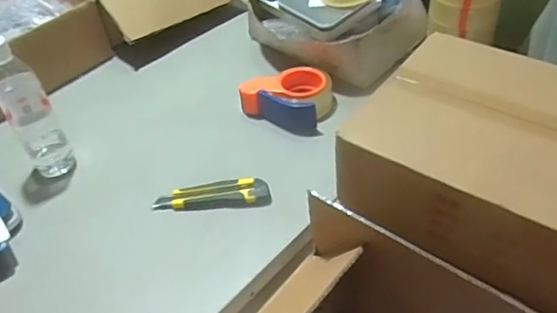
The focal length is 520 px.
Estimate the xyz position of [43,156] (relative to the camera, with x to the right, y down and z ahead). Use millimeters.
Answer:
(-369, 1, 808)

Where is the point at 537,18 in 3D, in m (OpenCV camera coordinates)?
(0.422, -0.224, 0.838)

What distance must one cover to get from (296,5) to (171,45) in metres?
0.29

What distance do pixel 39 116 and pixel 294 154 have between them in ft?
1.24

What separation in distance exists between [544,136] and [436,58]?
17.3 cm

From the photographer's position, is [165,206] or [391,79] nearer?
[391,79]

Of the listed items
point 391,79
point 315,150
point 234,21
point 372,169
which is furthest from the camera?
point 234,21

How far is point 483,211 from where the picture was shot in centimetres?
50.8

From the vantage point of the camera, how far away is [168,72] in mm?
947

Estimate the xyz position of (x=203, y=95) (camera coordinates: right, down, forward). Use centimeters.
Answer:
(-13.0, -10.7, 89.5)

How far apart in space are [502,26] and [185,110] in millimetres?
559

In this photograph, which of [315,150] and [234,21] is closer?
[315,150]

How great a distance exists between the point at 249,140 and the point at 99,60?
1.346 ft

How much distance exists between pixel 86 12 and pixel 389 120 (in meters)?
0.67

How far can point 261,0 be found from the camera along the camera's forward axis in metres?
0.97

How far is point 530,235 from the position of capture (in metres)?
0.48

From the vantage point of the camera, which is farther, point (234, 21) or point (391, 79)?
point (234, 21)

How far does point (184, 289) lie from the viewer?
0.66 metres

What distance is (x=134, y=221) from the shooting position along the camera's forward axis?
0.74m

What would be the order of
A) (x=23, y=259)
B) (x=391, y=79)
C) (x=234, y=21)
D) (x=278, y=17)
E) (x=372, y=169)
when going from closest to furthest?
(x=372, y=169) → (x=391, y=79) → (x=23, y=259) → (x=278, y=17) → (x=234, y=21)

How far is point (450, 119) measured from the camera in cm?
59.0

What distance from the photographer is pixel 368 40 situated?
0.84 meters

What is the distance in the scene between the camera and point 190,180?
2.594 feet
